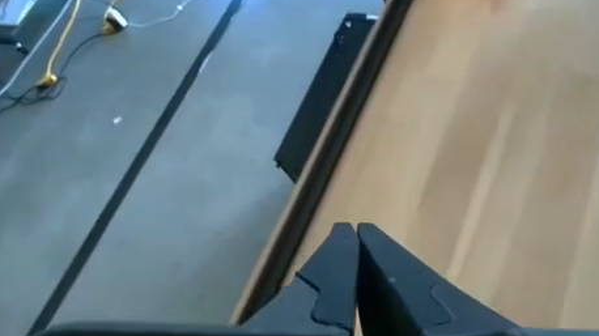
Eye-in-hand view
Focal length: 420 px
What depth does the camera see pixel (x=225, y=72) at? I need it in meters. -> ~1.875 m.
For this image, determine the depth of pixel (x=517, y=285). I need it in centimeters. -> ~35.8 cm.
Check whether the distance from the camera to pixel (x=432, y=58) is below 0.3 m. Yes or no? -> No.
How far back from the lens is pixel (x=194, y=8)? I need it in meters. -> ~2.232 m.
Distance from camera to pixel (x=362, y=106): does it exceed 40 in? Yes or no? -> No.
